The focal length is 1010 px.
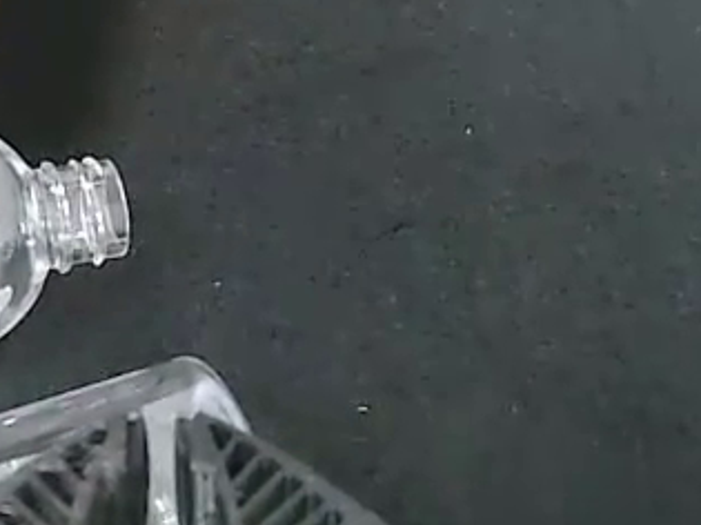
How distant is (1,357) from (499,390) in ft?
0.319

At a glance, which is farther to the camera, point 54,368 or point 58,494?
point 54,368

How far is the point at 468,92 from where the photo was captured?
0.771 feet

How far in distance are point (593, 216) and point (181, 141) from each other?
9.2 cm

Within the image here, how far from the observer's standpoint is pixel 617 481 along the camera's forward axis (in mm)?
205

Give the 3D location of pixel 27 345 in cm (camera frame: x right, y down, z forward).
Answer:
(-5.9, 1.5, 17.9)

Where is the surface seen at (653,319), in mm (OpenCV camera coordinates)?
(64, 12, 224)

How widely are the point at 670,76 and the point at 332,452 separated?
0.131 meters

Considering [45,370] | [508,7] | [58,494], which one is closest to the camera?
[58,494]

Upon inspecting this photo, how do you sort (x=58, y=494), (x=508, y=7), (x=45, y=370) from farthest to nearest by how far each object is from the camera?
(x=508, y=7) → (x=45, y=370) → (x=58, y=494)

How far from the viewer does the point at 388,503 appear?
7.44 inches

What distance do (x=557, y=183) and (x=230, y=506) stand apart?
0.142 m

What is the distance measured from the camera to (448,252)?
21.6 cm

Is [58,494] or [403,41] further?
[403,41]

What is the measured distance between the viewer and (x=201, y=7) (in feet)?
0.730

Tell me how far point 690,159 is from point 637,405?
6.6 cm

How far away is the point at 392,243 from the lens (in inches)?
8.37

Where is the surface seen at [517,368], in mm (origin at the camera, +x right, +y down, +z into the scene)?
(33, 21, 209)

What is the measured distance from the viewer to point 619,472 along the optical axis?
0.676 feet

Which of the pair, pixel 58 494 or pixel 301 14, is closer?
pixel 58 494

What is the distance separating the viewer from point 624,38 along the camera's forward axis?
0.256 meters

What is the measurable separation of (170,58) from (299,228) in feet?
0.154

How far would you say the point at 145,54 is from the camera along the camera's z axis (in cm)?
21.3
